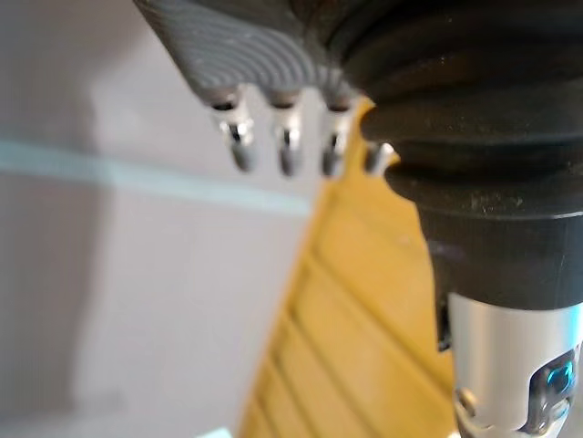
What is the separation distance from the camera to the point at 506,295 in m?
0.06

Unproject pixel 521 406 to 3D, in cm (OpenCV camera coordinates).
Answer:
(5.4, 4.4, 6.7)

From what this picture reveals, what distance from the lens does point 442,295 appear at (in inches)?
3.03

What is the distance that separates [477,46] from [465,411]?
9.3cm

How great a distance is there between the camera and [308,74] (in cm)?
9.9

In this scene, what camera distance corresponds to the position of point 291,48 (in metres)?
0.08

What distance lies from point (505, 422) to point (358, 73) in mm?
96

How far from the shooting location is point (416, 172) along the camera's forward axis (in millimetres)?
63

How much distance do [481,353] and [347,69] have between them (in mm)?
78

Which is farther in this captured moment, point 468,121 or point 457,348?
point 457,348

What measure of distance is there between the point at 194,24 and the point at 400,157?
6.5 cm

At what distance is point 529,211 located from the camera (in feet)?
0.16

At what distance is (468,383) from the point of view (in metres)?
0.08

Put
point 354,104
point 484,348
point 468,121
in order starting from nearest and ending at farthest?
point 468,121 < point 484,348 < point 354,104

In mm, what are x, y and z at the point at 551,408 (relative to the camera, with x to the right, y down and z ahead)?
(62, 45, 67)

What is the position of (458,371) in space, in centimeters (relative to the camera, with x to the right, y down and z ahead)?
(4.6, 4.2, 8.0)

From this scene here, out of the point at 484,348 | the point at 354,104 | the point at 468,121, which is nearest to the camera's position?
the point at 468,121

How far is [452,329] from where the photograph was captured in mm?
78

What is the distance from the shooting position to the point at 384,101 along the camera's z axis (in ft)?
0.21

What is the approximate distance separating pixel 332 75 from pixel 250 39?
3.5cm

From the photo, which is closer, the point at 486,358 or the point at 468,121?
the point at 468,121

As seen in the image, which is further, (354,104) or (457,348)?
(354,104)

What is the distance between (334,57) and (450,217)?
0.05m
